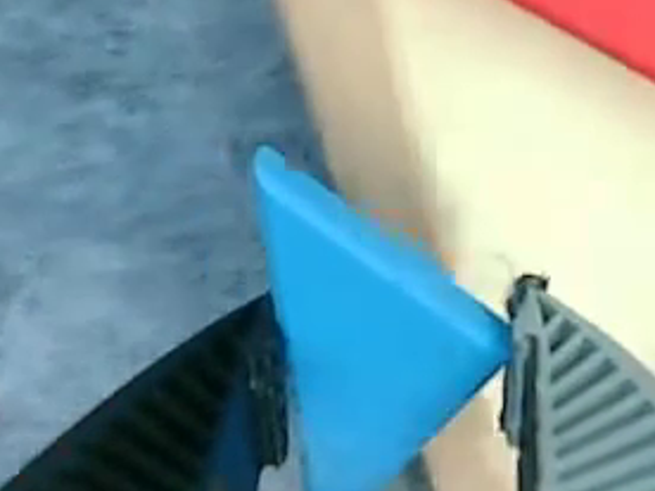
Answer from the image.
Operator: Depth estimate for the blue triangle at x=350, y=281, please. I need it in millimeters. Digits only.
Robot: 119
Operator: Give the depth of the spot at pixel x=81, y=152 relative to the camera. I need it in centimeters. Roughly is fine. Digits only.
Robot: 13
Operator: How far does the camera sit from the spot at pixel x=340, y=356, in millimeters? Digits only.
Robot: 126
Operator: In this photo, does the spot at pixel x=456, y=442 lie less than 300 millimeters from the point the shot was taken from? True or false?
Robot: True.
